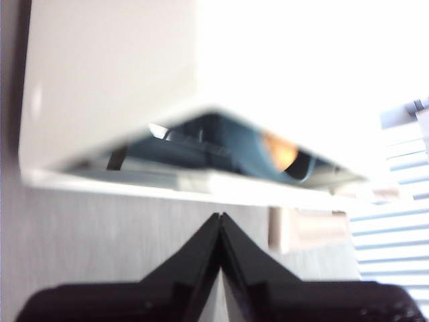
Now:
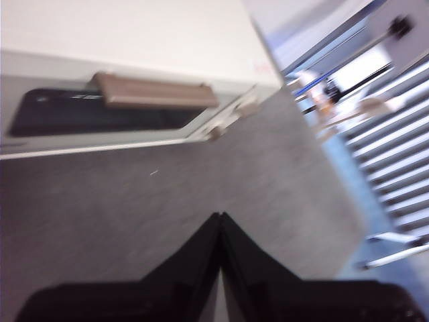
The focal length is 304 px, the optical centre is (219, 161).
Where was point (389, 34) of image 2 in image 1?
out of view
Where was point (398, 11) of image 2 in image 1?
out of view
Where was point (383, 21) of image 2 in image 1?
out of view
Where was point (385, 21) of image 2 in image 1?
out of view
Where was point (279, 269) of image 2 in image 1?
on the gripper
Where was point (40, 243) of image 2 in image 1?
hidden
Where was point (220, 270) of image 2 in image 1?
on the gripper
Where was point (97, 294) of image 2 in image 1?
on the gripper
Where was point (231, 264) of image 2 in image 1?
on the gripper
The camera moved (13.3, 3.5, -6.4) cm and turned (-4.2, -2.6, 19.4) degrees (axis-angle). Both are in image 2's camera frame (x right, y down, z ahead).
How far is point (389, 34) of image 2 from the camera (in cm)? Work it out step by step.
Match in image 1: out of view, so can't triangulate
Depth ≈ 104.5 cm
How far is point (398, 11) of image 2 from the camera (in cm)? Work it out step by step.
Match in image 1: out of view, so can't triangulate
Depth ≈ 101.6 cm
